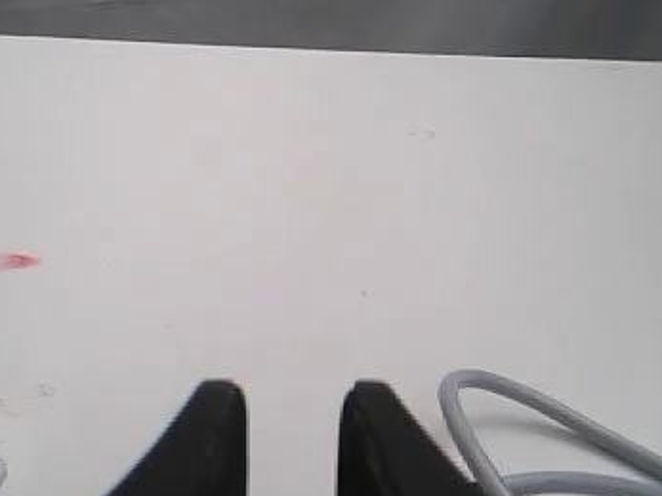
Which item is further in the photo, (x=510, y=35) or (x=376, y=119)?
(x=510, y=35)

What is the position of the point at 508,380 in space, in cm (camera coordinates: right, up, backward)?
(7.0, -5.3, -38.1)

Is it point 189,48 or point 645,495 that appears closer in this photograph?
point 645,495

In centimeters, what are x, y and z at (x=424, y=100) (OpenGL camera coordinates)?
(6.1, 9.6, -61.3)

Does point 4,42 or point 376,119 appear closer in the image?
point 376,119

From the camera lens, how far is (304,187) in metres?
0.52

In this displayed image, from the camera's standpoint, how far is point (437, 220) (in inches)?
19.54

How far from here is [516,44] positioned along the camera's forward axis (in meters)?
1.25

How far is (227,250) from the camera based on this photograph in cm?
46.9

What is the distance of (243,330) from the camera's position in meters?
0.42

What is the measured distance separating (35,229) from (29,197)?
34 mm

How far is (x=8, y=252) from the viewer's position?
1.520 feet

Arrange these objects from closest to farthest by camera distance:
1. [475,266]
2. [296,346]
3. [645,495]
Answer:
[645,495], [296,346], [475,266]

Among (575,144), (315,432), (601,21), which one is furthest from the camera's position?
(601,21)

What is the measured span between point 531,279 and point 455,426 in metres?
0.12

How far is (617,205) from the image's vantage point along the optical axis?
0.51 metres

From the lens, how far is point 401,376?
1.302 ft

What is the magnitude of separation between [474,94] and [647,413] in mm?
293

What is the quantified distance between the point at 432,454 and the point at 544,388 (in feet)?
1.02

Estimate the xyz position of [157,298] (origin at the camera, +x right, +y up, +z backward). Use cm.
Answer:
(-8.1, -2.4, -43.6)

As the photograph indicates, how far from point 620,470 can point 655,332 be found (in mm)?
87

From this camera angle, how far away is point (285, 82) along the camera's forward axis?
633mm

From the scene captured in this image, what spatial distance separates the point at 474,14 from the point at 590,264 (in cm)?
83.0
